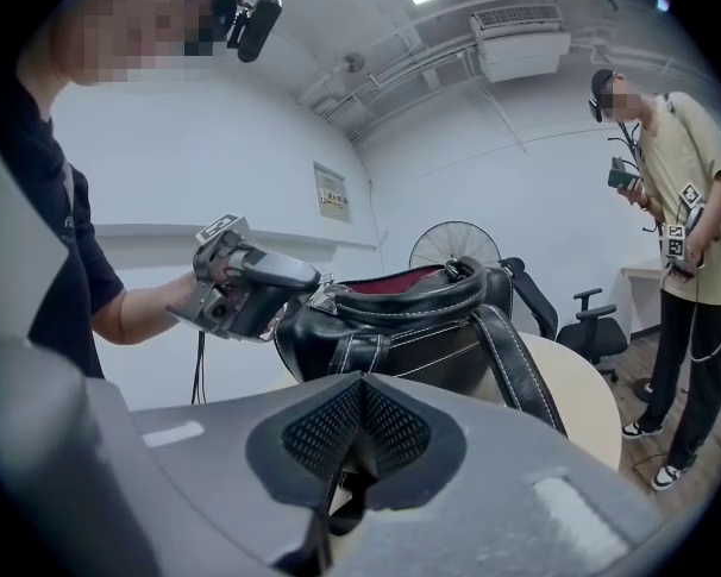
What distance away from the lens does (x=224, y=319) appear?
0.591 ft

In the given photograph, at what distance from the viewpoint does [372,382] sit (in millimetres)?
97

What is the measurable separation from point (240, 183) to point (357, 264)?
1206 millimetres

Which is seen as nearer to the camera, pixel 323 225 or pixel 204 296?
pixel 204 296

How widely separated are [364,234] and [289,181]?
36.17 inches

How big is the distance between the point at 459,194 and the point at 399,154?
35.04 inches

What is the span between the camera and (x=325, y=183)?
1.476 m

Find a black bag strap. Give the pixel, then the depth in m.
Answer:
[515, 367], 0.088 m

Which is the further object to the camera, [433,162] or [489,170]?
[433,162]

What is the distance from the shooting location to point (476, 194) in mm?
1454

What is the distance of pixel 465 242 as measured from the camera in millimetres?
1305

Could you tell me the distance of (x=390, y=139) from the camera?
5.971ft

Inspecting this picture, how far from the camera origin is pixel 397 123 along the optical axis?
5.642 ft

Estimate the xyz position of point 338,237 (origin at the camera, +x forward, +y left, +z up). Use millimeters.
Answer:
(1502, 190, 440)

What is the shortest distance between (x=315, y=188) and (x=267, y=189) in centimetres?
47.3

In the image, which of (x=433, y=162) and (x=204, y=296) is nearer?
(x=204, y=296)

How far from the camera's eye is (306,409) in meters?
0.068

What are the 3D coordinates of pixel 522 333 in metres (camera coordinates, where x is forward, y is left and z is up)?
(0.552, -0.635, -0.181)
